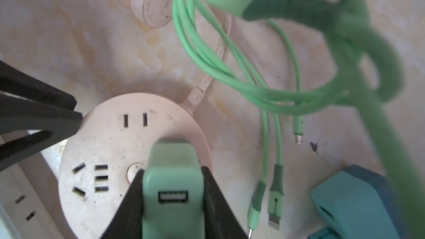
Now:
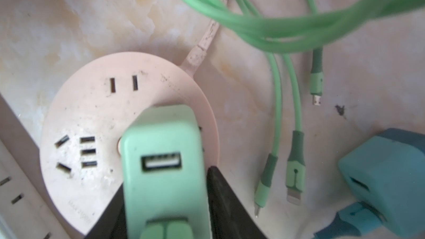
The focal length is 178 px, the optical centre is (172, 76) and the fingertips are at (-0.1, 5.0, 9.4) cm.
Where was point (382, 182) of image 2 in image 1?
[343, 213]
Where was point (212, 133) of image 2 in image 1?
[208, 165]
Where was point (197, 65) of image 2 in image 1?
[197, 104]
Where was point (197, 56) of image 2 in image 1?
[197, 97]
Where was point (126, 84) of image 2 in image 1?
[137, 120]
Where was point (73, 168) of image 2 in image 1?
[87, 192]
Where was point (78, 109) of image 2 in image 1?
[95, 140]
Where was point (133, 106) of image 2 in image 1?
[143, 139]
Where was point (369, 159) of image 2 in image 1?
[335, 191]
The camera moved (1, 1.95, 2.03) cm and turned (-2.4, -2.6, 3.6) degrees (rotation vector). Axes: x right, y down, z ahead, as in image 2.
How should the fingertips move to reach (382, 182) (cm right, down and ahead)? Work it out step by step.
Same point in image 1: (343, 213)
Lens distortion: small
With the camera's turn undone = (343, 213) rotated by (2.4, 2.6, -3.6) degrees = (362, 196)
Shift in x = 362 - 382 = -20 px
Pixels from centre = 362 - 172 = 190 px
Depth = (focal length * move right - pixels from centre * move ahead) / shift = (178 * 1 - 190 * 2.03) / (-20) = (178 - 385.7) / (-20) = -207.7 / (-20) = 10.4 cm
Right of the camera ≈ 12.3 cm
Down from the camera ≈ 5.9 cm
Offset = (right, down, depth) - fingertips = (12.3, 5.9, 10.4) - (-0.1, 5.0, 9.4) = (12.4, 0.9, 1.0) cm
Is that point where the fingertips would close? no
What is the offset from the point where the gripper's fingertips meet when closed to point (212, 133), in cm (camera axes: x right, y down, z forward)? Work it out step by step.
Same point in image 1: (208, 165)
Lens distortion: small, but non-square pixels can throw off triangulation
Estimated depth ≈ 10.0 cm
Right of the camera ≈ 2.2 cm
Down from the camera ≈ 3.0 cm
Offset = (right, down, depth) - fingertips = (2.2, 3.0, 10.0) - (-0.1, 5.0, 9.4) = (2.3, -2.0, 0.6) cm
Is that point where the fingertips would close? maybe
